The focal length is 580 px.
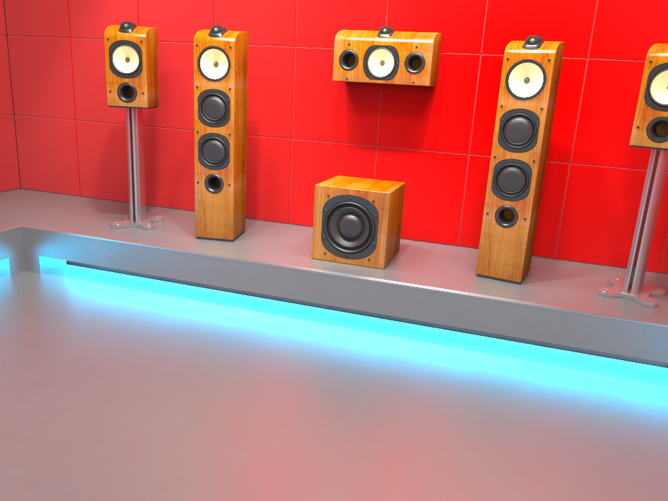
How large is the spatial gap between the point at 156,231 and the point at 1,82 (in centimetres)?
169

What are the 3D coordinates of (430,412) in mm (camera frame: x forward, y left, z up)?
(1979, -331, -555)

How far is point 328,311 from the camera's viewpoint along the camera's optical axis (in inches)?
111

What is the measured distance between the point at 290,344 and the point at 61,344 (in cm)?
92

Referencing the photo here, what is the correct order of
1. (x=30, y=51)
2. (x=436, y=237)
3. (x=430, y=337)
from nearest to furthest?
(x=430, y=337)
(x=436, y=237)
(x=30, y=51)

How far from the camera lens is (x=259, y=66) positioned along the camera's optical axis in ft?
10.7

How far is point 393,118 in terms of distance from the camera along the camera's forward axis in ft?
10.2

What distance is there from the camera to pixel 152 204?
3.71 metres

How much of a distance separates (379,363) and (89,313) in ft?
4.39

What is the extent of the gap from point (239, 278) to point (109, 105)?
1.14 meters

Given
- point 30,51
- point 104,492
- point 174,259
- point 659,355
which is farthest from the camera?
point 30,51

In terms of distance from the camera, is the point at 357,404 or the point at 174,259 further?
the point at 174,259

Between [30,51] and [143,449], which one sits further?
[30,51]

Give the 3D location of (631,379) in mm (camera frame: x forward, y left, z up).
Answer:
(2303, -1186, -513)

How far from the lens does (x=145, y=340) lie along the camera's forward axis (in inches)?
94.3

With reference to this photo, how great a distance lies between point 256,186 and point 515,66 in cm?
166

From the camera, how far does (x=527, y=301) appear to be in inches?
93.1

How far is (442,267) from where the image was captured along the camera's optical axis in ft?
9.11

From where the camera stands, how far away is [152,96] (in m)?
3.05

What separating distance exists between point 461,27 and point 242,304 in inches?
69.3

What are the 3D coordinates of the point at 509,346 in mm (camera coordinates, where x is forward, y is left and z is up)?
(2538, -771, -422)

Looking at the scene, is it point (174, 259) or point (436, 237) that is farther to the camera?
point (436, 237)

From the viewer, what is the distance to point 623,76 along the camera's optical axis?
273cm
